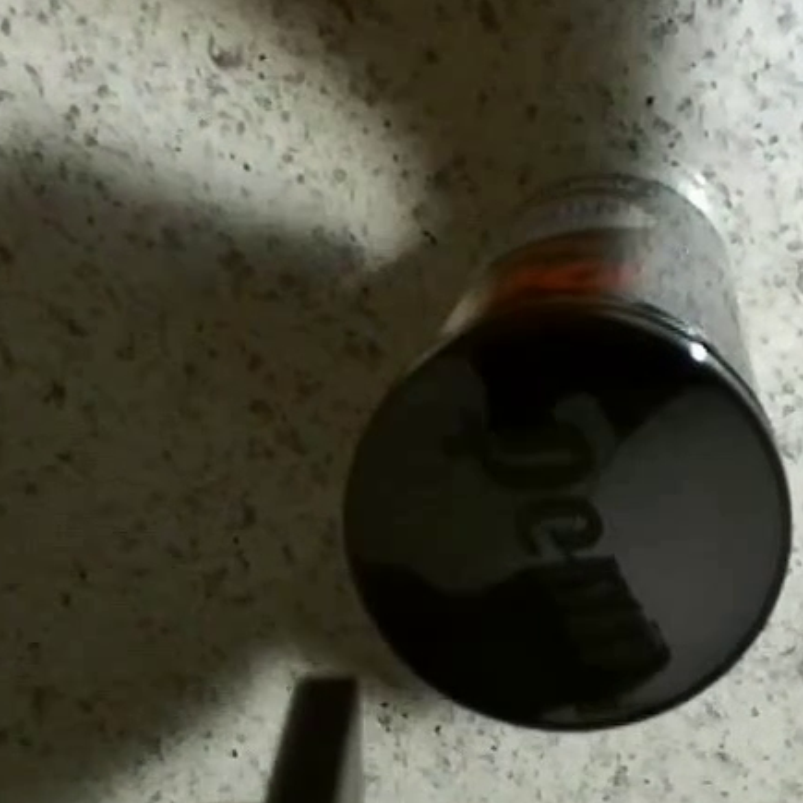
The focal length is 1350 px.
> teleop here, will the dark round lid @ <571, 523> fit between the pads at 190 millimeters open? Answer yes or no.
yes
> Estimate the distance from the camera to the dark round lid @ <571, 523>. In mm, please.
230 millimeters
